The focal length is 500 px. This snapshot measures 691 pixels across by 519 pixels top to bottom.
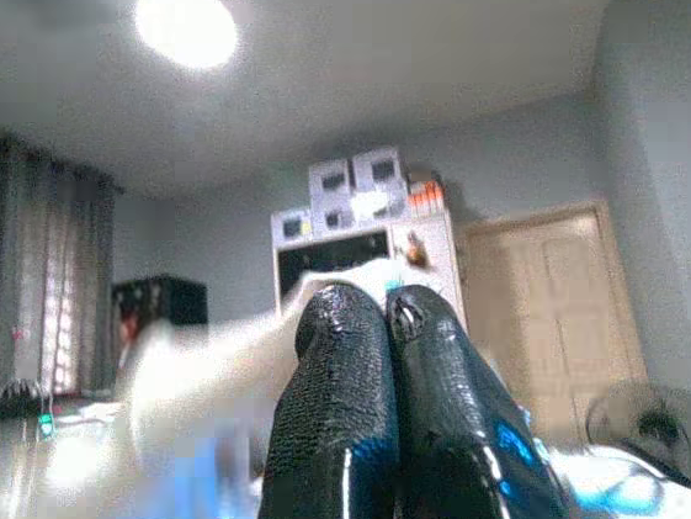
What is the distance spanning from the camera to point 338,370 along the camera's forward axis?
0.218 ft

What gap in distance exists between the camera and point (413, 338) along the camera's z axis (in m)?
0.076

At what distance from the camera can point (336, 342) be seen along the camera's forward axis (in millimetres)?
72

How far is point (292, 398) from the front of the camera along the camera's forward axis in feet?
0.217

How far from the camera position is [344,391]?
63 mm

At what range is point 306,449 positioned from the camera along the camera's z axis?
0.194 feet

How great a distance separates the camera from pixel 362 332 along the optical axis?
2.92 inches

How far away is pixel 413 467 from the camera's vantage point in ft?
0.204

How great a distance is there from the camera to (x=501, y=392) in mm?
67
